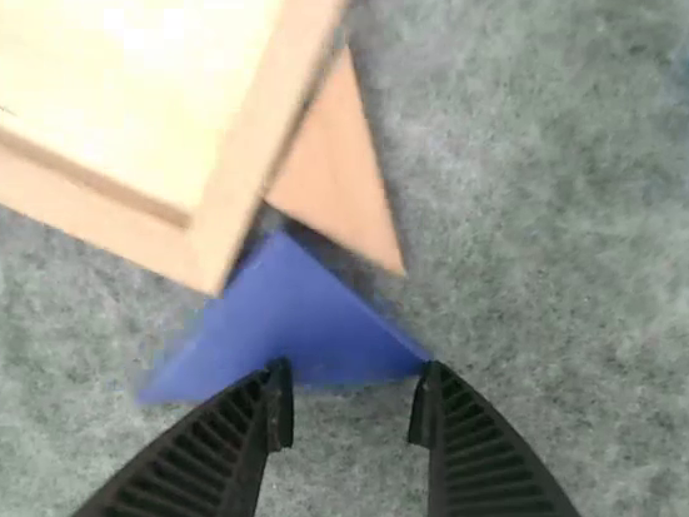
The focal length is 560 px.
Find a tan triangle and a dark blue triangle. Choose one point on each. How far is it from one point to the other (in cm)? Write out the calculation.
Tan triangle: pixel (329, 178), depth ≈ 11.5 cm
Dark blue triangle: pixel (286, 333), depth ≈ 12.0 cm
Difference across the image ≈ 3.3 cm
Depth difference = 12.0 - 11.5 = 0.5 cm
Distance = √(difference across the image² + depth difference²) = √(3.3² + 0.5²) = 3.3 cm
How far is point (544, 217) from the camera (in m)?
0.129
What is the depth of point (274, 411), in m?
0.106
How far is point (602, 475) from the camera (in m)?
0.139
